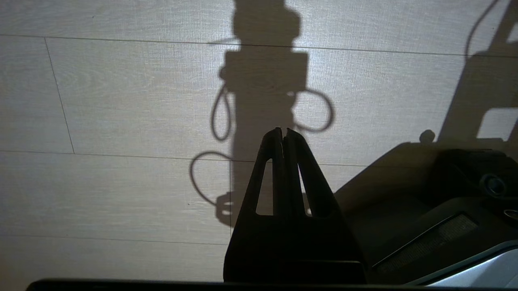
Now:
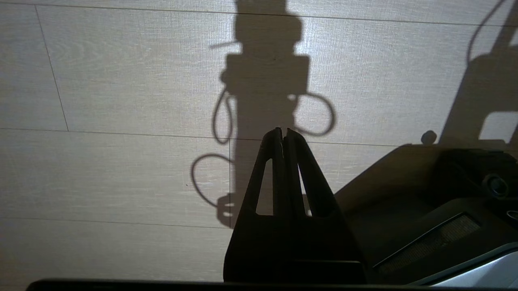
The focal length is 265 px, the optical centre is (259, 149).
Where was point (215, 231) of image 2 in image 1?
[216, 247]
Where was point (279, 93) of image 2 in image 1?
[277, 118]
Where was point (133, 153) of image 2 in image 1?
[137, 174]
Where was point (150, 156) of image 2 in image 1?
[153, 177]
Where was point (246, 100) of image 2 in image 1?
[245, 125]
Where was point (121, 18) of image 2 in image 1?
[126, 49]
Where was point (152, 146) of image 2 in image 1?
[155, 168]
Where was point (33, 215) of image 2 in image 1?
[39, 233]
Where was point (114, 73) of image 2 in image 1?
[119, 100]
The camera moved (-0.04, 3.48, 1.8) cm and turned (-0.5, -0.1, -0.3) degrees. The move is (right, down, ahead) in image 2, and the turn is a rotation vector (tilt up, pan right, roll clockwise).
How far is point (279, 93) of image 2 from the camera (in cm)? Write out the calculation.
In image 1: (277, 118)
Lens distortion: small
With the camera's turn undone = (277, 118) rotated by (0.5, 0.1, 0.3) degrees = (278, 116)
Disparity in y = 116 - 93 = 23 px
Pixels from centre = 116 - 149 = -33 px
Depth = (focal length × move down - pixels from centre × move ahead) / disparity = (265 × 3.48 - (-33) × 1.8) / 23 = (922.2 - (-59.4)) / 23 = 981.6 / 23 = 42.7 cm
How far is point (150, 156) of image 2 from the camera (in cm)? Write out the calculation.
In image 1: (153, 177)
Lens distortion: small
With the camera's turn undone = (153, 177) rotated by (0.5, 0.1, 0.3) degrees = (153, 174)
Disparity in y = 174 - 156 = 18 px
Pixels from centre = 174 - 149 = 25 px
Depth = (focal length × move down - pixels from centre × move ahead) / disparity = (265 × 3.48 - 25 × 1.8) / 18 = (922.2 - 45) / 18 = 877.2 / 18 = 48.7 cm
